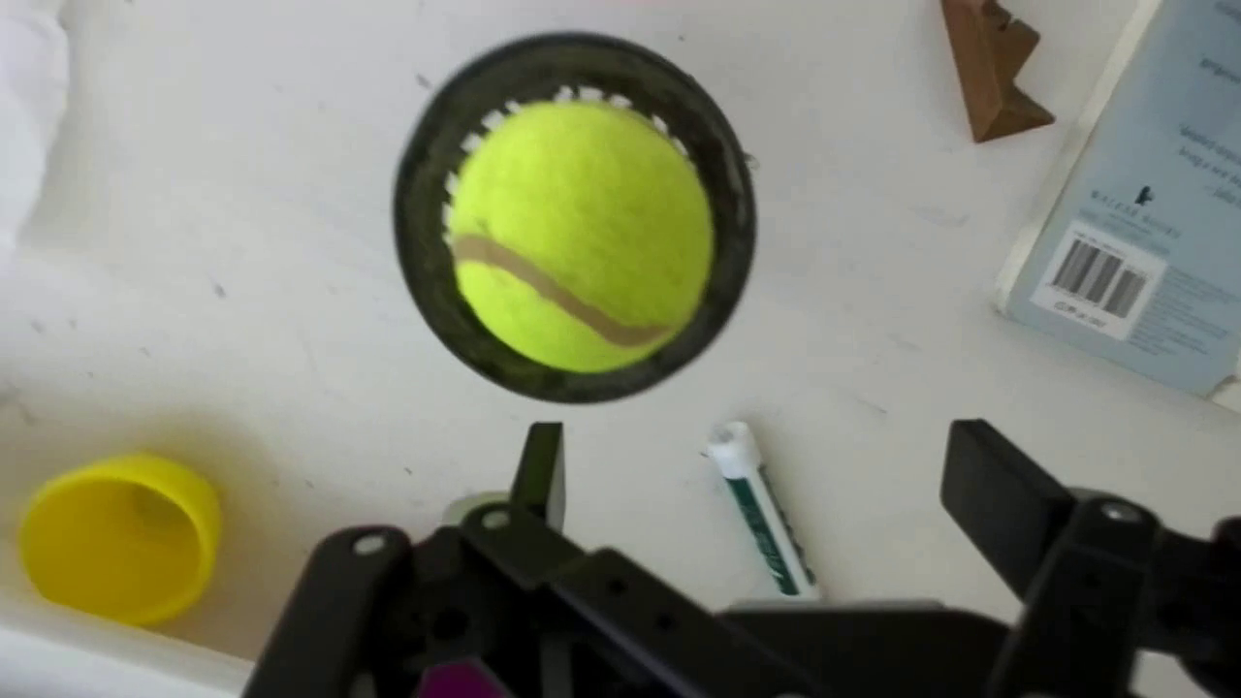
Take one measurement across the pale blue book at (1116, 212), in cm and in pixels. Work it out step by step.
Physical size ~ 13.0 cm
Endpoints: (1116, 45), (1116, 364)
Size in pixels = 364 - 45 = 319 px
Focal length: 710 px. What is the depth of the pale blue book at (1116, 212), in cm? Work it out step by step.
Distance from the camera = focal length * physical size / size in pixels = 710 * 13.0 / 319 = 28.9 cm
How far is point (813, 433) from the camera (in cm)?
30.8
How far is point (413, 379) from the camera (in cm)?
27.9
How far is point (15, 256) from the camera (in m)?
0.248
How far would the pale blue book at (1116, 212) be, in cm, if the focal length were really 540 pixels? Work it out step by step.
Distance from the camera = focal length * physical size / size in pixels = 540 * 13.0 / 319 = 22.0 cm
